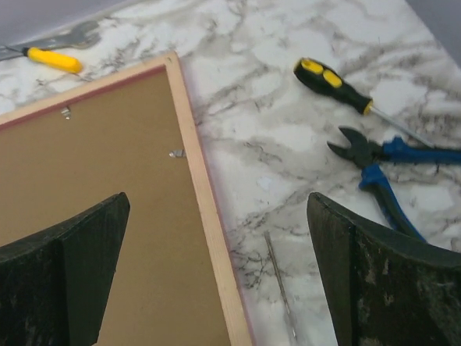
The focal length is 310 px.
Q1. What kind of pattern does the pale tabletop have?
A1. Grey marble-like veining

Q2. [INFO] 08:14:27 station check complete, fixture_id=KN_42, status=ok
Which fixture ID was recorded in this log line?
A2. The recorded fixture ID is KN_42.

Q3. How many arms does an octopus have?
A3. Eight arms

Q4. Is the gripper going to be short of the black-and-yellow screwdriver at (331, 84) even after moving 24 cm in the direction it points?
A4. No.

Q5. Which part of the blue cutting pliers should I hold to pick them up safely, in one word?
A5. Handles

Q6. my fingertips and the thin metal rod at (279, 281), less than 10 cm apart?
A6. No.

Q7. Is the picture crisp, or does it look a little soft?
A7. The picture looks a little soft, with fine details somewhat blurred.

